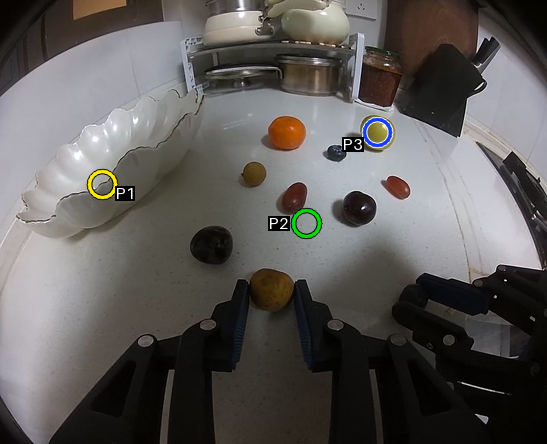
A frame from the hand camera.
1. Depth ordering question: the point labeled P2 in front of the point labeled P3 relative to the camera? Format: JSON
{"value": true}
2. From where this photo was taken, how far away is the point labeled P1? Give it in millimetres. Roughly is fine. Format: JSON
{"value_mm": 115}
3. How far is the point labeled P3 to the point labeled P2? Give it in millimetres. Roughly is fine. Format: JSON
{"value_mm": 159}
